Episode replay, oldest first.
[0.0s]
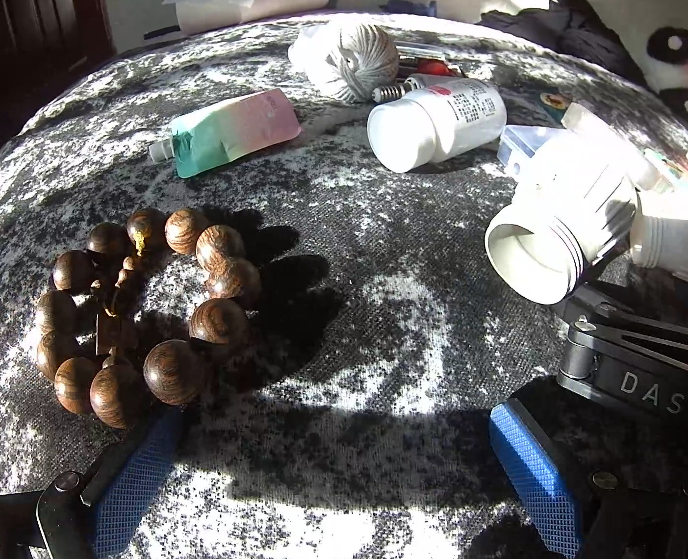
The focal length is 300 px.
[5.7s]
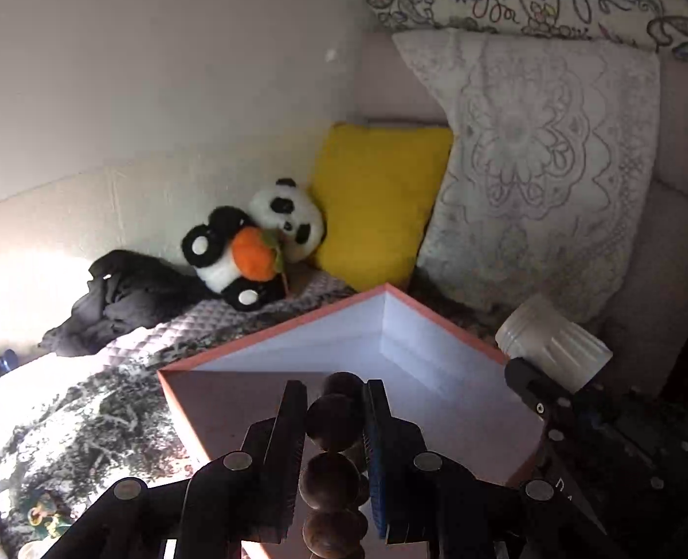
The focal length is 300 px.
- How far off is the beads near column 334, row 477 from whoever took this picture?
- The distance between the lens and the beads near column 334, row 477 is 97 mm.
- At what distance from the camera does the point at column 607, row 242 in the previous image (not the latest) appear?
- The point at column 607, row 242 in the previous image (not the latest) sits 105 mm from the camera.
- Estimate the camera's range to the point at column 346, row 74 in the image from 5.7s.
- The camera is separated from the point at column 346, row 74 in the image from 5.7s by 825 mm.
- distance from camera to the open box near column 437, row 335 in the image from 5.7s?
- The open box near column 437, row 335 in the image from 5.7s sits 436 mm from the camera.
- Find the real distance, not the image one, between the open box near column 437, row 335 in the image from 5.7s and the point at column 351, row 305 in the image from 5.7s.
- The estimated distance from the point at column 351, row 305 in the image from 5.7s to the open box near column 437, row 335 in the image from 5.7s is 124 mm.
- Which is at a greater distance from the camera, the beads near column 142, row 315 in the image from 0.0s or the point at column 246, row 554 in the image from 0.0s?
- Checking the beads near column 142, row 315 in the image from 0.0s against the point at column 246, row 554 in the image from 0.0s, the farther from the camera turns out to be the beads near column 142, row 315 in the image from 0.0s.
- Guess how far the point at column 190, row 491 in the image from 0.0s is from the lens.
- The point at column 190, row 491 in the image from 0.0s sits 83 mm from the camera.
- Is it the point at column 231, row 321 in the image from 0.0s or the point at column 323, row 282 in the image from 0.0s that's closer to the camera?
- Between the point at column 231, row 321 in the image from 0.0s and the point at column 323, row 282 in the image from 0.0s, the one that comes first in depth is the point at column 231, row 321 in the image from 0.0s.
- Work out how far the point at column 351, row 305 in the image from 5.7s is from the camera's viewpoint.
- The estimated depth of the point at column 351, row 305 in the image from 5.7s from the camera is 462 mm.
